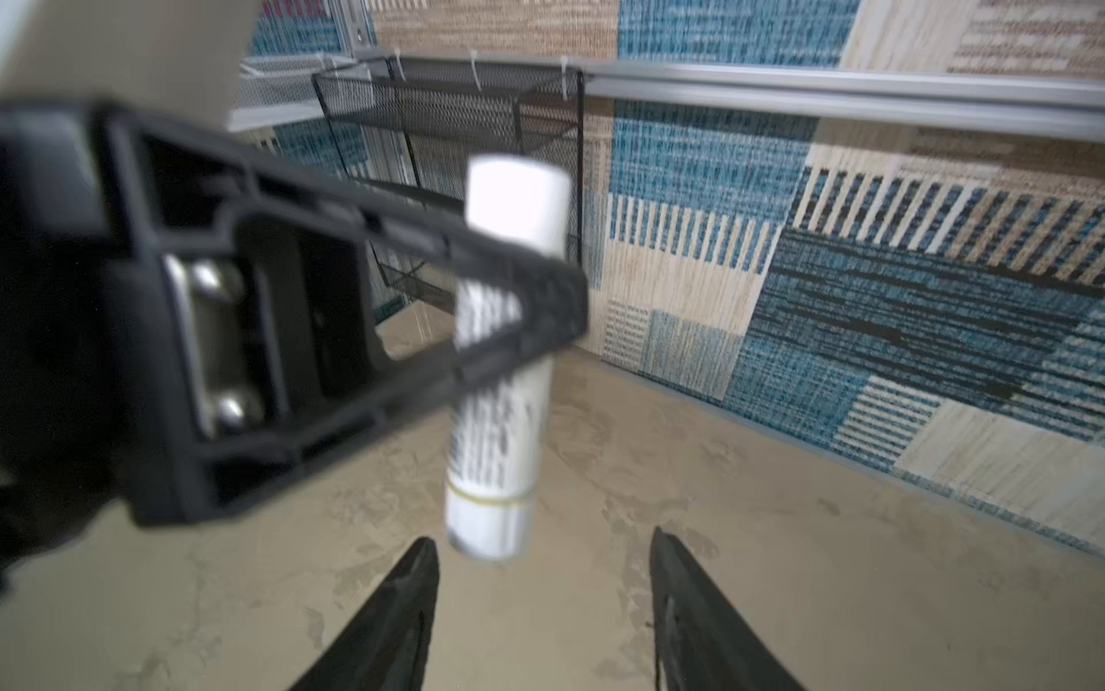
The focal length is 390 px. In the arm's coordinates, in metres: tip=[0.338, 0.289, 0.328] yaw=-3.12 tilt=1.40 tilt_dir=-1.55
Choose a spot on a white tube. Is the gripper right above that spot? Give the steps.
White tube: at (500, 429)
Spot straight below the gripper: below the image
Offset right in the image ~ -0.009 m
Offset up in the image ~ 0.016 m
Image right, in the arm's axes = (cos(yaw), sin(yaw)) = (cos(-3.12), sin(-3.12)) = (-1.000, -0.022)
Image up, in the arm's axes = (-sin(yaw), cos(yaw)) = (0.022, -1.000)
Move = offset right * image right + offset up * image up = -0.009 * (-1.000, -0.022) + 0.016 * (0.022, -1.000) = (0.009, -0.016) m
Goal = tip + move = (0.338, 0.289) + (0.009, -0.016) = (0.347, 0.273) m
Length of the move = sqrt(0.009**2 + (-0.016)**2) = 0.018 m
Lined up (within 0.02 m)? 0.018 < 0.02, so yes
